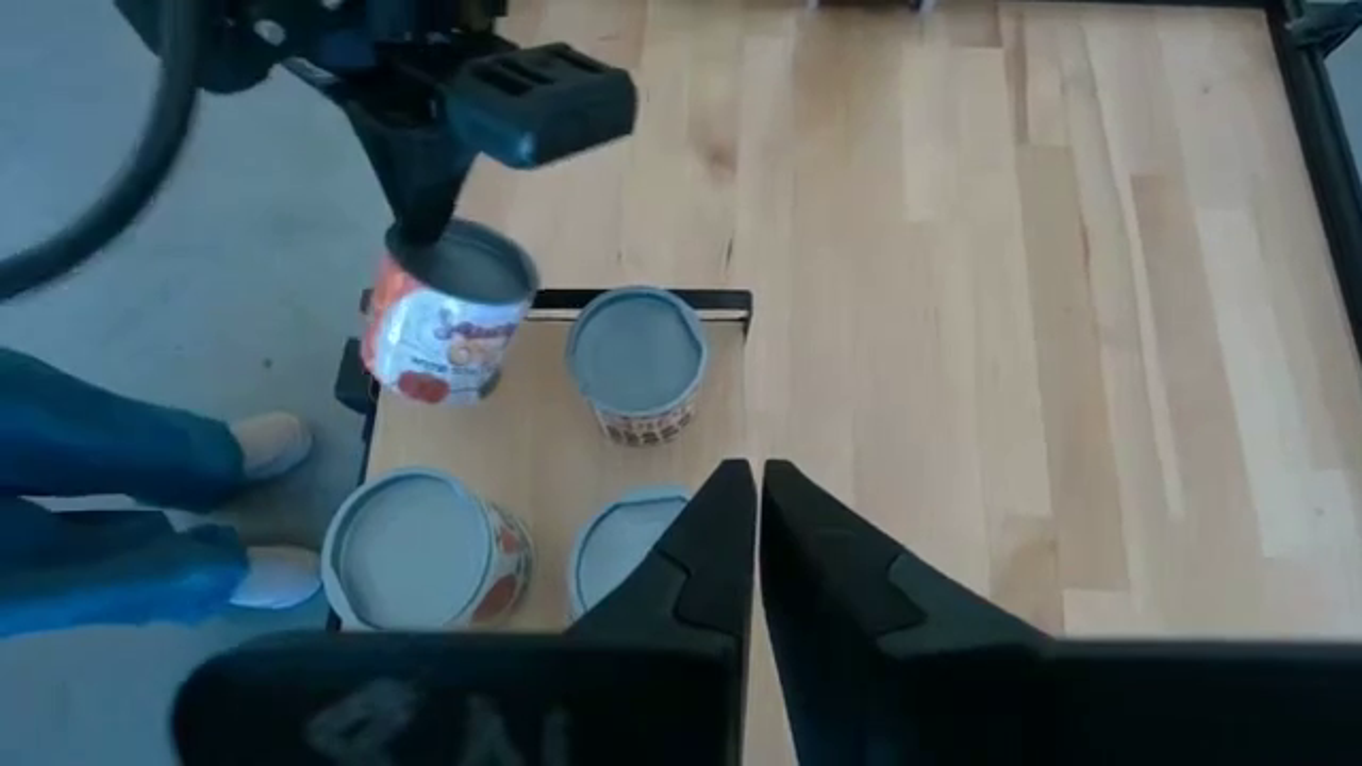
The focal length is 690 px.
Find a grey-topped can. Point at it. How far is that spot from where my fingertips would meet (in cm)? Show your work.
Where the fingertips would meet: at (744, 498), depth: about 10.9 cm
Grey-topped can: at (635, 339), depth: about 32.3 cm
Ahead = object depth - fingertip depth = 32.3 - 10.9 = 21.4 cm
Right of the fingertips: about -3.0 cm
Down from the fingertips: about -3.8 cm
Distance = sqrt(ahead^2 + right^2 + down^2) = sqrt(21.4^2 + (-3.0)^2 + (-3.8)^2) = 21.9 cm
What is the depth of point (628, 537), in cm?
26.7
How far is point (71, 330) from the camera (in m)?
1.412
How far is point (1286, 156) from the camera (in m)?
0.581
